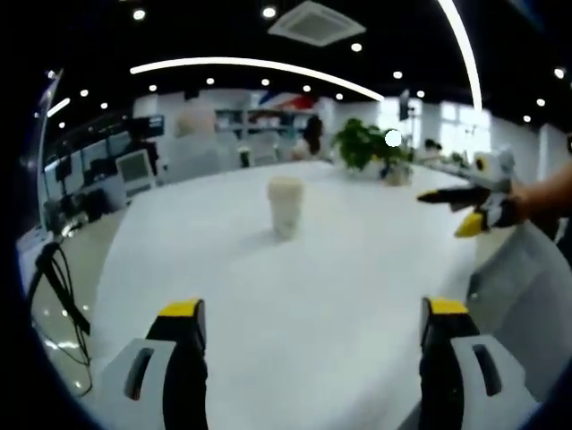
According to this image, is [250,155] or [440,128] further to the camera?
[440,128]

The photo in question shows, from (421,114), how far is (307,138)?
181.64 inches

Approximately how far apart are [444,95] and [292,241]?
6042 millimetres

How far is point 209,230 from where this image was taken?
43.3 cm

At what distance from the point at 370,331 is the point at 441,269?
0.210 meters

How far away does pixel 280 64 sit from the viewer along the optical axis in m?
3.022

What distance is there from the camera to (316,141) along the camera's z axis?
1853 mm

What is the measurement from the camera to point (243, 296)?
0.815 ft

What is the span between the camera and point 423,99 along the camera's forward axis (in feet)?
11.919

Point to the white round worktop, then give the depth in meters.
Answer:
(268, 296), 0.250 meters

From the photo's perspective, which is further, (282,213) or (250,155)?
(250,155)

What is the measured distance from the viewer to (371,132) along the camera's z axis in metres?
0.742

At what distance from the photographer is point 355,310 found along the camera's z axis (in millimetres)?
216

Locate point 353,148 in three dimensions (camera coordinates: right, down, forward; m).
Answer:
(0.305, -0.312, 0.807)

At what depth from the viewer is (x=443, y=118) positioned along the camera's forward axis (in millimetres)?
3348

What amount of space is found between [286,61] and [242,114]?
1927 millimetres

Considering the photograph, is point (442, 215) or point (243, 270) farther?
point (442, 215)

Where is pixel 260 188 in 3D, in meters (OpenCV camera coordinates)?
(-0.103, -0.104, 0.746)
